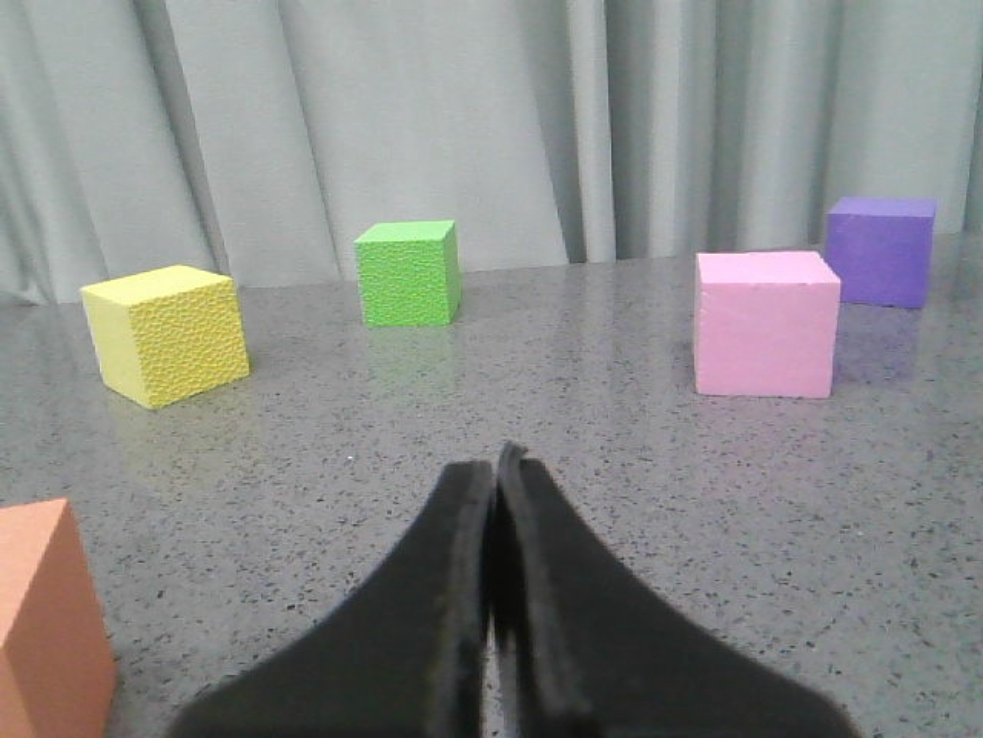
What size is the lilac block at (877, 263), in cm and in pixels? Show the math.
True size ≈ 7.1 cm
Edges: (874, 303), (882, 199)
Size in the image = √((882 - 874)² + (303 - 199)²) = 104 px
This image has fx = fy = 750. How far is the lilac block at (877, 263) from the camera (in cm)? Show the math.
Distance = focal length × true size / size in the image = 750 × 7.1 / 104 = 51.2 cm
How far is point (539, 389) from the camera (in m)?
0.402
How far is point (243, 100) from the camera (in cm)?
58.1
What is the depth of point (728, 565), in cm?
25.6
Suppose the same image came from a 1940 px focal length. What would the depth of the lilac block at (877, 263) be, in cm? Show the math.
Distance = focal length × true size / size in the image = 1940 × 7.1 / 104 = 132.4 cm
